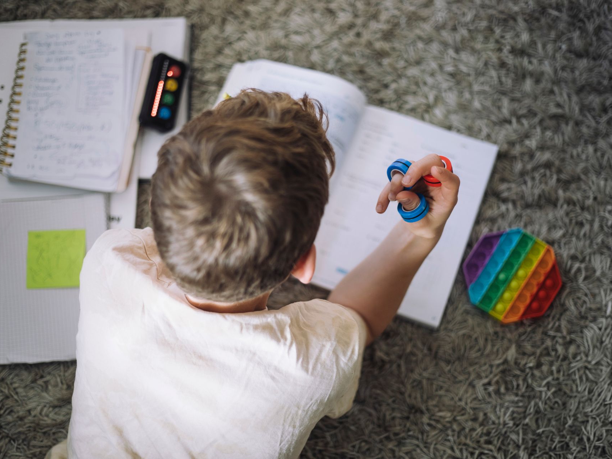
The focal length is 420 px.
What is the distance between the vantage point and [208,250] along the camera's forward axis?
1.15ft

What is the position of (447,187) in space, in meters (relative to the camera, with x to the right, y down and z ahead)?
(0.17, -0.05, 0.51)

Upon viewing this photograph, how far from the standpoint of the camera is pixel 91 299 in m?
0.45

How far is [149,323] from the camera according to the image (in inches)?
16.9

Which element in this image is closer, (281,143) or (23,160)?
(281,143)

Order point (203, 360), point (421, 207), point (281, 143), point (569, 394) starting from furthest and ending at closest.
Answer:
point (569, 394)
point (421, 207)
point (203, 360)
point (281, 143)

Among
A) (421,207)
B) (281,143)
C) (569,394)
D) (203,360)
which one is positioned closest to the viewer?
(281,143)

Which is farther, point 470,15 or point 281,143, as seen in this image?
point 470,15

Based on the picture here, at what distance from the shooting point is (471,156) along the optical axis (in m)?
0.77

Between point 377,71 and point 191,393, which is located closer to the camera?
point 191,393

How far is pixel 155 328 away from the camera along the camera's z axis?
16.8 inches

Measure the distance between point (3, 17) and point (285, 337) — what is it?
903 millimetres

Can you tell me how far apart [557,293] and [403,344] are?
29 cm

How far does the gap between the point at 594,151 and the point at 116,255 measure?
0.84 m

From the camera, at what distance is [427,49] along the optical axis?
2.71 feet

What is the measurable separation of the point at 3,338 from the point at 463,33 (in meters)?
1.02

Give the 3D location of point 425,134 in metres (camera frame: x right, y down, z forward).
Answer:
(0.22, -0.17, 0.78)

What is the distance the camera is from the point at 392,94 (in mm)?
814

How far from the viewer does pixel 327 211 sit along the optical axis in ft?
2.46

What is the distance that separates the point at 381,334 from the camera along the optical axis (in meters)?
0.75

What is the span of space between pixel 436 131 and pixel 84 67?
0.66 metres

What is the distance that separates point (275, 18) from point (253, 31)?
0.17ft

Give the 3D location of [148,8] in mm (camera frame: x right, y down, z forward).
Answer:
(-319, -447, 842)
